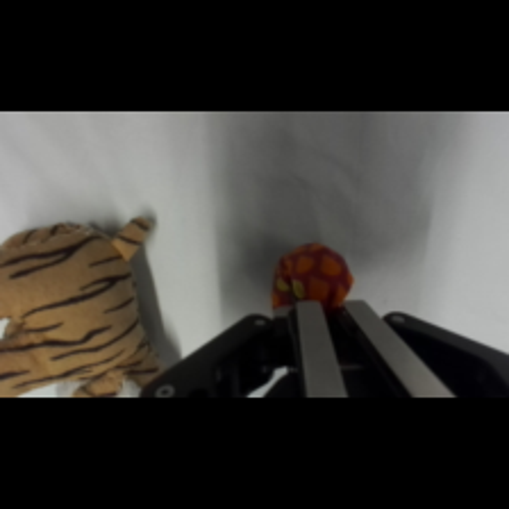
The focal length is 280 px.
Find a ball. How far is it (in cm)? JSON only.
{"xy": [312, 276], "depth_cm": 13.1}
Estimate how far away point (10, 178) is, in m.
0.16
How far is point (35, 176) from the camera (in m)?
0.16
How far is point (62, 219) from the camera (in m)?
0.17
